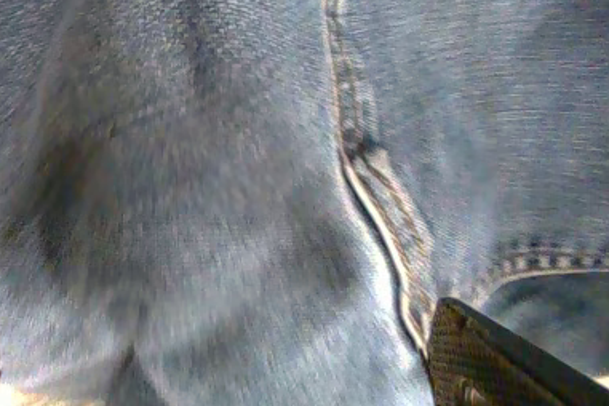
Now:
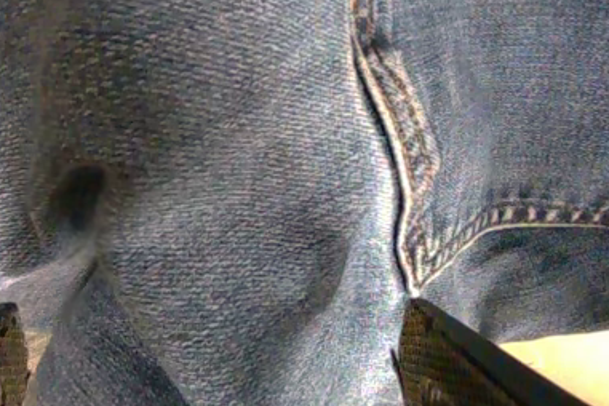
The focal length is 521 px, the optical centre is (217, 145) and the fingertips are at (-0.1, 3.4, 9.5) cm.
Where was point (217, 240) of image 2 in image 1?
[236, 336]
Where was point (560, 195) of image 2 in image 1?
[568, 243]
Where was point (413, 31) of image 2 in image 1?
[399, 123]
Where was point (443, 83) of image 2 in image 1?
[433, 164]
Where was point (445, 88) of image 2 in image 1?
[434, 169]
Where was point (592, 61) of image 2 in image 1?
[579, 122]
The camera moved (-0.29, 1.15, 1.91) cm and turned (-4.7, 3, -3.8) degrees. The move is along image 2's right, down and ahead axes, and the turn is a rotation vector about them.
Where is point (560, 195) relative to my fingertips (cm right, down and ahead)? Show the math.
Match in image 1: (568, 243)
Lens distortion: small
With the camera's turn undone = (568, 243) rotated by (4.7, -3, 3.8) degrees = (520, 218)
Shift in x = 520 - 560 = -40 px
Pixels from centre = 520 - 217 = 303 px
Depth = (focal length × move right - pixels from centre × move ahead) / shift = (521 × (-0.29) - 303 × 1.91) / (-40) = (-151.09 - 578.73) / (-40) = -729.82 / (-40) = 18.2 cm
Right of the camera = (x - centre x) × depth / focal length = (560 - 217) × 18.2 / 521 = 12.0 cm
Down from the camera = (y - centre y) × depth / focal length = (195 - 145) × 18.2 / 521 = 1.7 cm
Offset = (right, down, depth) - fingertips = (12.0, 1.7, 18.2) - (-0.1, 3.4, 9.5) = (12.1, -1.7, 8.7) cm
Would the fingertips close on that exact spot? no
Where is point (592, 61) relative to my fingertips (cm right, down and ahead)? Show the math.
Match in image 1: (579, 122)
Lens distortion: small
With the camera's turn undone = (579, 122) rotated by (4.7, -3, 3.8) degrees = (544, 103)
Shift in x = 544 - 592 = -48 px
Pixels from centre = 544 - 217 = 327 px
Depth = (focal length × move right - pixels from centre × move ahead) / shift = (521 × (-0.29) - 327 × 1.91) / (-48) = (-151.09 - 624.57) / (-48) = -775.66 / (-48) = 16.2 cm
Right of the camera = (x - centre x) × depth / focal length = (592 - 217) × 16.2 / 521 = 11.7 cm
Down from the camera = (y - centre y) × depth / focal length = (61 - 145) × 16.2 / 521 = -2.6 cm
Offset = (right, down, depth) - fingertips = (11.7, -2.6, 16.2) - (-0.1, 3.4, 9.5) = (11.8, -6.0, 6.7) cm
Would the fingertips close on that exact spot? no
